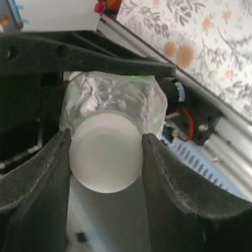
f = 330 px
Compared with the point at (216,156), is the white round plastic cap located at (105,157) closer to the camera? (yes/no)
Answer: yes
How far back from the lens is the point at (34,118)? No need to be exact. Spell it out.
Answer: twenty-two centimetres
Please report the distance between the lens and the point at (13,40). No need to be exact. Spell it out.
Answer: seventeen centimetres
